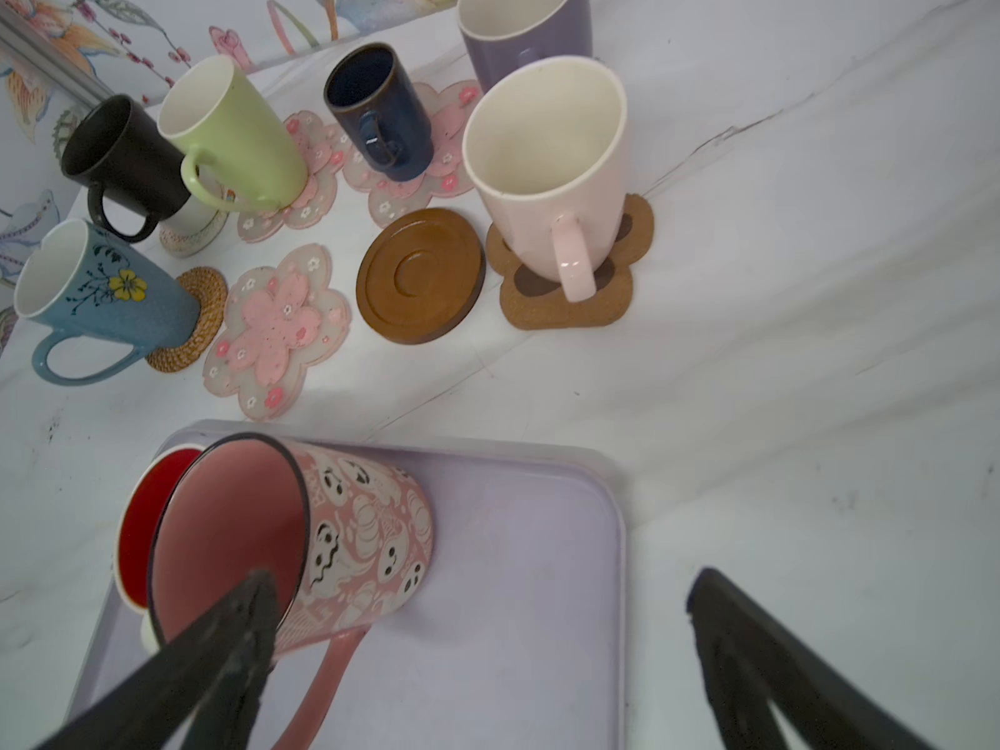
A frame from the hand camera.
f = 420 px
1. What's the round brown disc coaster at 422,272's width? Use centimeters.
10.7 centimeters
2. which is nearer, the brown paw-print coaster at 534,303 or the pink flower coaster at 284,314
the brown paw-print coaster
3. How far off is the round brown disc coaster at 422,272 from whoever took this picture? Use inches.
13.1 inches
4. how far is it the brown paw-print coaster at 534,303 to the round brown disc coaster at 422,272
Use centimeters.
9.7 centimeters
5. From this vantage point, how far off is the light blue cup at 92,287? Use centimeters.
32.0 centimeters
